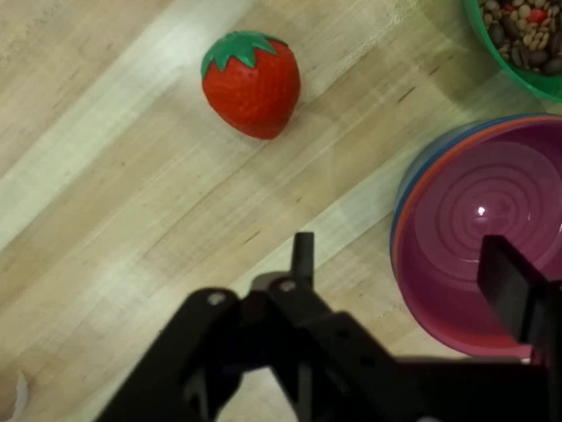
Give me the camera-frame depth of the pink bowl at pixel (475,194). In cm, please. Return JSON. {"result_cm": 23.9}
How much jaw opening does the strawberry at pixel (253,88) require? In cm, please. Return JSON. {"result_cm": 4.5}
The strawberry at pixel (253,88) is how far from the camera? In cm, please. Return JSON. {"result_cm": 18.4}
